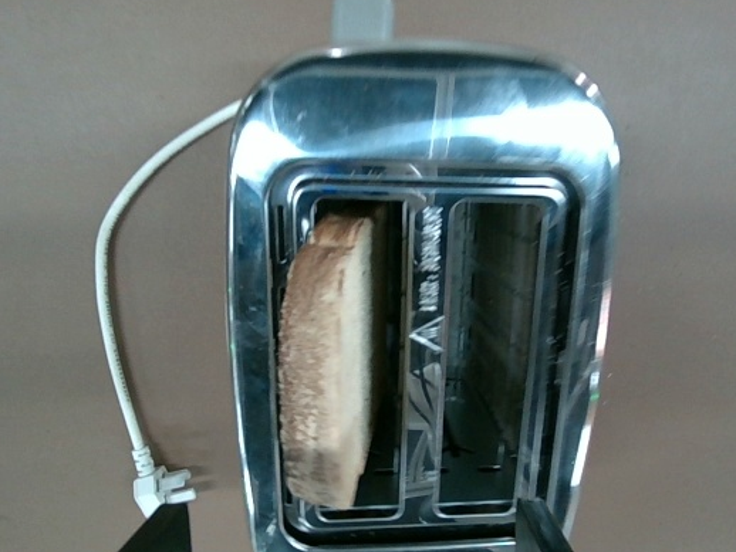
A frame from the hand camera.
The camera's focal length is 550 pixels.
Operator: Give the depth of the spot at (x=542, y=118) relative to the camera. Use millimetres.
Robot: 199
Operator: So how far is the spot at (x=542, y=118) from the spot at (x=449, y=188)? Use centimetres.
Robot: 4.1
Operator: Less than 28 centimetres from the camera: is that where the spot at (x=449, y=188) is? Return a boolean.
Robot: True
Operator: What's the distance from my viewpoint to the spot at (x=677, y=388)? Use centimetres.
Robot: 42.9
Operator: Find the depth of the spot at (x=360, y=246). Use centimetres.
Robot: 20.0
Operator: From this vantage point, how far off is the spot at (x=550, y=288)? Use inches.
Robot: 8.5
